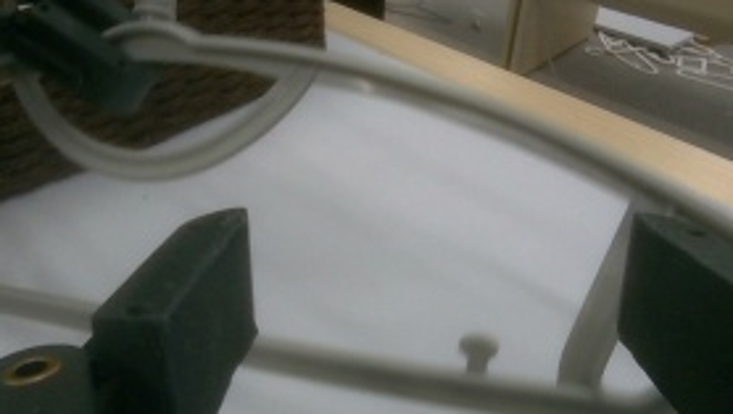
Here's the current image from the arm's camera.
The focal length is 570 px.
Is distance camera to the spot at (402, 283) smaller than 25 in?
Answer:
Yes
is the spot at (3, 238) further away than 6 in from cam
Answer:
Yes
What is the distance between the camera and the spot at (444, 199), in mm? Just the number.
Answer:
375
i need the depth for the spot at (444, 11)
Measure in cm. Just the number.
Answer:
238.2
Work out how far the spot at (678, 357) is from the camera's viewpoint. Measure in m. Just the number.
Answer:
0.085
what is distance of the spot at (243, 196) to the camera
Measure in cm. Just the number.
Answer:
37.4
